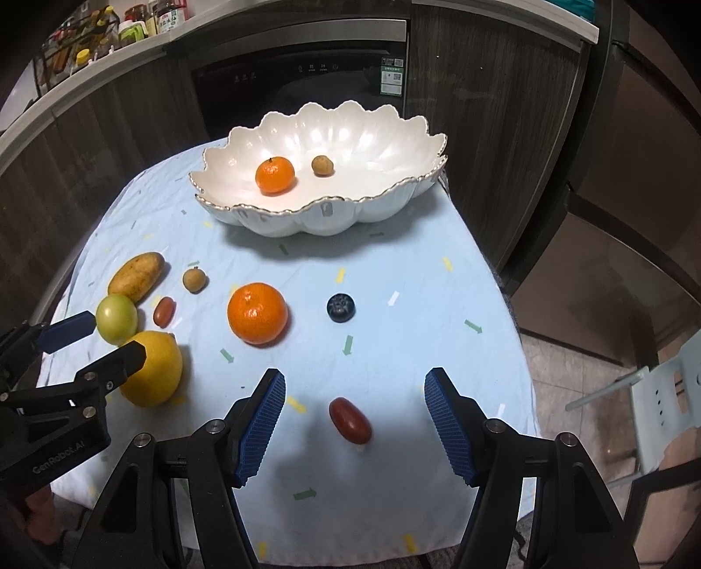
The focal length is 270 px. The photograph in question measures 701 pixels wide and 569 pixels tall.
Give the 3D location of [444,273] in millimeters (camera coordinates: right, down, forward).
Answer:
(78, -24, 224)

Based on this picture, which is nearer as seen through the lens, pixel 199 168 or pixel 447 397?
pixel 447 397

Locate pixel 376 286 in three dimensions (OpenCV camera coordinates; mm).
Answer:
(17, -12, 220)

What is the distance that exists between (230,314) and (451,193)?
567 millimetres

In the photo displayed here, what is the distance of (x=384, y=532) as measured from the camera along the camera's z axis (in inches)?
4.69

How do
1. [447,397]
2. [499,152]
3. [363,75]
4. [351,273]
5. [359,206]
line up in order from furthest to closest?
[499,152] → [363,75] → [351,273] → [359,206] → [447,397]

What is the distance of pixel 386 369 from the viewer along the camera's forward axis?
0.182m

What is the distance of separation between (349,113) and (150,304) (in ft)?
1.182

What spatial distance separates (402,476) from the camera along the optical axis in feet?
0.460

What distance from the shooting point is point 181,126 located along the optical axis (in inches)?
21.58

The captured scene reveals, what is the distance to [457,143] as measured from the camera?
461 mm

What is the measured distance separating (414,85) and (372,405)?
0.540m

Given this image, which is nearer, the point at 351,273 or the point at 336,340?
the point at 336,340

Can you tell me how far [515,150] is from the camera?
0.412 m

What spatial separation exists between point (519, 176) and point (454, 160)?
0.149 m

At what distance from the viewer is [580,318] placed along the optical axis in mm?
545

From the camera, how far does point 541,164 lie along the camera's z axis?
405mm
